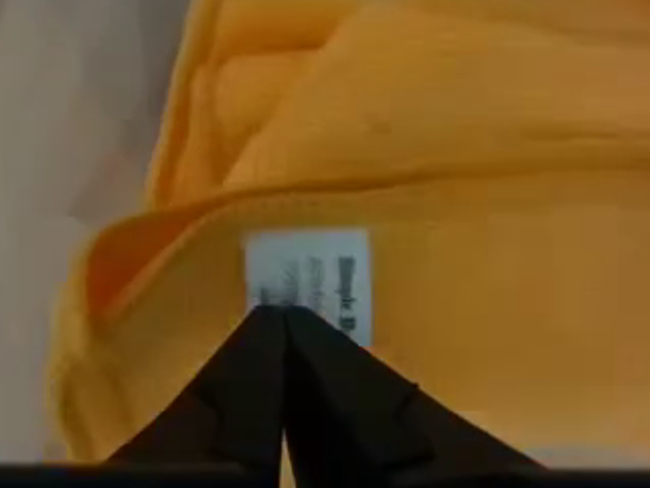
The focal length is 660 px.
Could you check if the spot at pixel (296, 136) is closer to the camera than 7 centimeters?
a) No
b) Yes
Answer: a) No
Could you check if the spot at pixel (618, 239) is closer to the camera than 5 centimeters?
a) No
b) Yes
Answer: a) No
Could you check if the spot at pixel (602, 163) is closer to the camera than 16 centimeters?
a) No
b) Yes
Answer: b) Yes
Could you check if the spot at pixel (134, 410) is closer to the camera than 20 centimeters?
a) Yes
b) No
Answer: a) Yes
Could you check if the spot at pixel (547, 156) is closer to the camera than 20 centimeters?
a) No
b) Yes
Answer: b) Yes
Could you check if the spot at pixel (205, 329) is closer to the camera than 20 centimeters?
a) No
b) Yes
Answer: b) Yes
